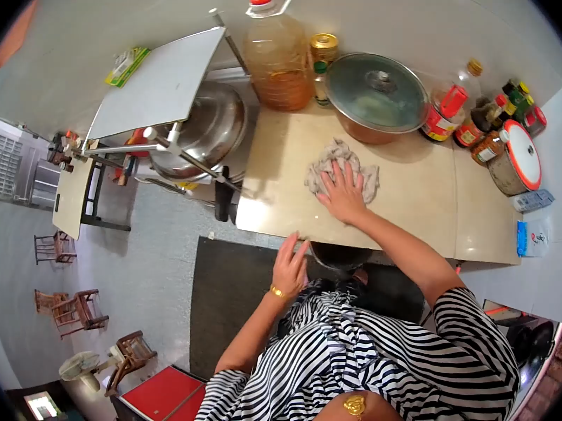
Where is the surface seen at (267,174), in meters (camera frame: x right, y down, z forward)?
(-0.035, -0.095, 0.557)

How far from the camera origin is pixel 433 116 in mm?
398

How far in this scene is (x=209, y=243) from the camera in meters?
1.348

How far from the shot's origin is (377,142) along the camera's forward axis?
0.475m

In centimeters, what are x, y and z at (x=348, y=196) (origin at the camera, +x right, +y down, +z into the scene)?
(15.3, -3.2, 47.4)

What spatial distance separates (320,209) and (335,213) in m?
0.058

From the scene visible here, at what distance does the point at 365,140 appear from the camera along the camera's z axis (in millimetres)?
500

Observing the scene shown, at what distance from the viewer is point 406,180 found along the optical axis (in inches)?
18.46

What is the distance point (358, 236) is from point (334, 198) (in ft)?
0.348

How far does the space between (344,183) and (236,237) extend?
0.951 m

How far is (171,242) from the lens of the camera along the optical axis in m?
1.395

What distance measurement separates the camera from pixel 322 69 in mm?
428

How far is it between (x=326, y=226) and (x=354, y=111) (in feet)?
1.070

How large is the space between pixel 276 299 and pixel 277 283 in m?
0.037

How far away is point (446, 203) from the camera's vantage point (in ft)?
1.447

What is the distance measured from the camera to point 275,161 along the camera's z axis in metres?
0.558

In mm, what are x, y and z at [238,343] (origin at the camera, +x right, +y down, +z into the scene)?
(-85, 263, 361)

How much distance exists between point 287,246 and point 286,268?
0.159 feet
